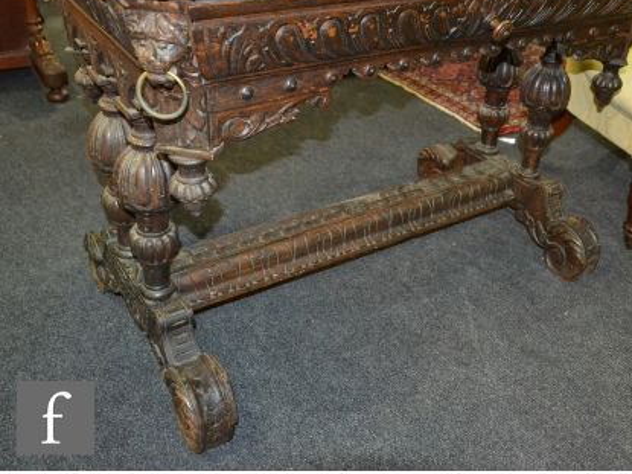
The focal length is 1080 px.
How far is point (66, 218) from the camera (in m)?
2.753
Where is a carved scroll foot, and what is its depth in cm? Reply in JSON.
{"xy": [192, 378], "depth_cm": 206.8}
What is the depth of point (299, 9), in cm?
182.5
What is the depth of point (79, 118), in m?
3.335
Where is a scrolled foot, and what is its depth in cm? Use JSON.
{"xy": [555, 227], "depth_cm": 264.9}
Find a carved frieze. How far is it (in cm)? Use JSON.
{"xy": [422, 22], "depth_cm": 197.9}
